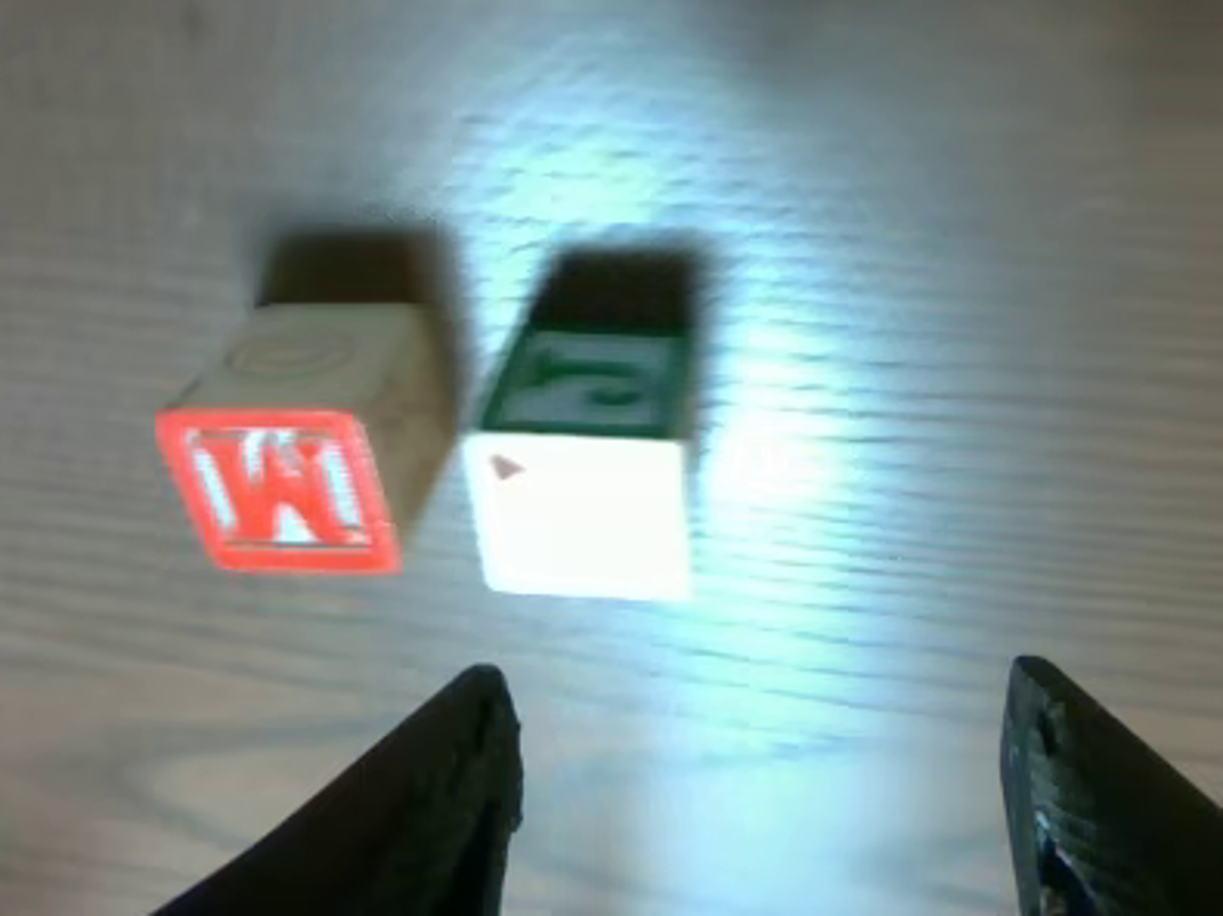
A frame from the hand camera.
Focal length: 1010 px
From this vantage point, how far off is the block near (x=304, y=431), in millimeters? The block near (x=304, y=431) lies at roughly 138 mm from the camera.
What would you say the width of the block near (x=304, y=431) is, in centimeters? Side to side, the width of the block near (x=304, y=431) is about 4.2 cm.
